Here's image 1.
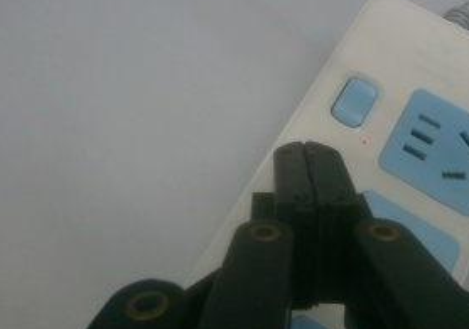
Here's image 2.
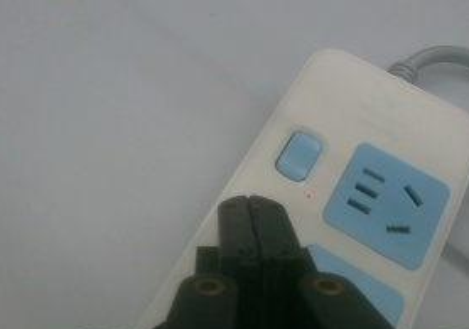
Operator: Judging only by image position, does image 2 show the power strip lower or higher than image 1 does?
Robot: lower
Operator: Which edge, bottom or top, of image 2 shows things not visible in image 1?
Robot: top
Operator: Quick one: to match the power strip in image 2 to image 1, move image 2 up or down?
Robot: up
